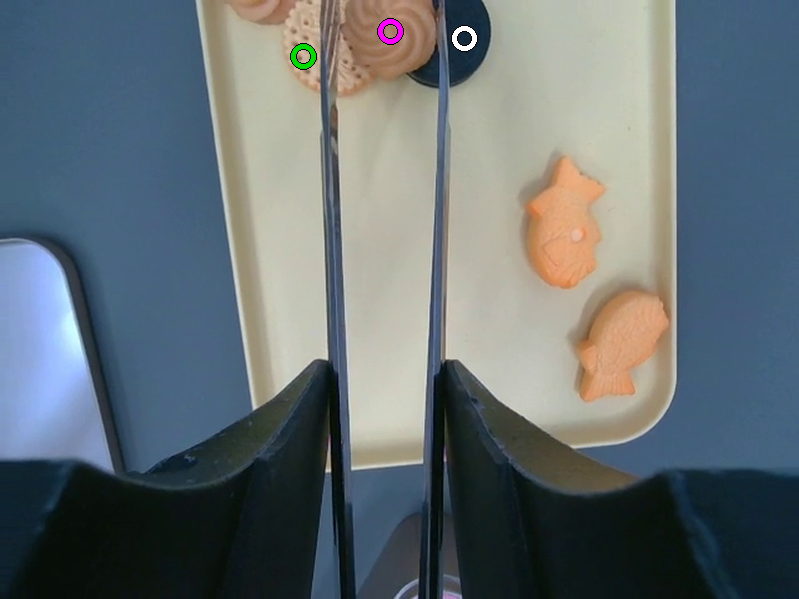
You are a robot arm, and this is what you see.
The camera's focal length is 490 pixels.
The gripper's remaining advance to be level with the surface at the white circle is 16 cm.
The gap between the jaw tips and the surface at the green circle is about 16 cm.
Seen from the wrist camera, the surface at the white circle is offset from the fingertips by 4 cm right.
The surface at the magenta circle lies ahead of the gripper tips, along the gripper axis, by 15 cm.
